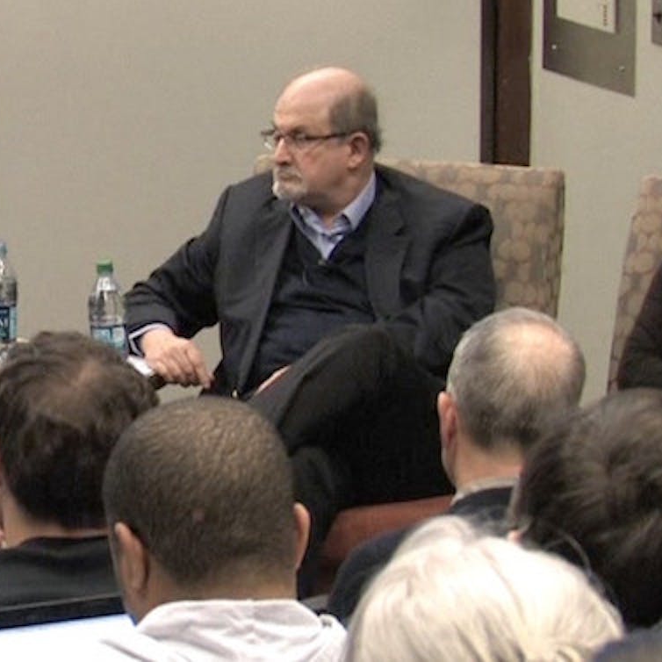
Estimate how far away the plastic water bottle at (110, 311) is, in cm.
1077.9
